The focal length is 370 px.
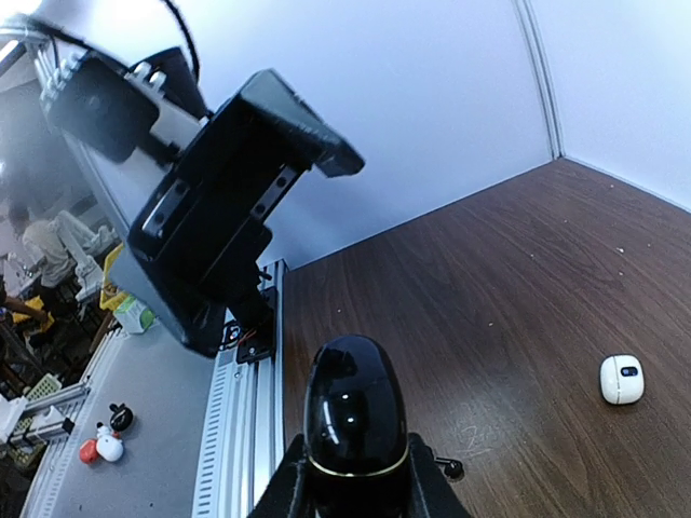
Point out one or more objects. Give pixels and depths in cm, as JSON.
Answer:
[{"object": "white case", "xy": [621, 380], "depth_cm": 26.9}]

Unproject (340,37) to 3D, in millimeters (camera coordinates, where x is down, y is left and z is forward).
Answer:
(-431, 20, 632)

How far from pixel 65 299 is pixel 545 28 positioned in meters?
3.694

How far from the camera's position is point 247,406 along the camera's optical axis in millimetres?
466

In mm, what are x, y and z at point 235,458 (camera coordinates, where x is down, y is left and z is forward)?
(250, 143, 393)

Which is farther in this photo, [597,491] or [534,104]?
[534,104]

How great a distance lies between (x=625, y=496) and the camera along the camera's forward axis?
199 mm

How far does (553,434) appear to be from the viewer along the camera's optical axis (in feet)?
0.927

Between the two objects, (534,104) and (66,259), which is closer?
(534,104)

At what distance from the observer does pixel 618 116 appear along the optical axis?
54.0 cm

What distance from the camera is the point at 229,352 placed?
59.1 cm

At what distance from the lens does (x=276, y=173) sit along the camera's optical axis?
198 mm

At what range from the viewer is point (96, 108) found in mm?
123

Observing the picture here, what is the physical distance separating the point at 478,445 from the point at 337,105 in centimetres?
63.9

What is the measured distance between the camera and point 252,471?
369 mm

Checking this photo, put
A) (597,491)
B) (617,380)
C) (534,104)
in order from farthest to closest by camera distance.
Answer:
(534,104) → (617,380) → (597,491)

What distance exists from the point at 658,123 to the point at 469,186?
452 mm

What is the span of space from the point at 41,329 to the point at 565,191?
370.6 cm
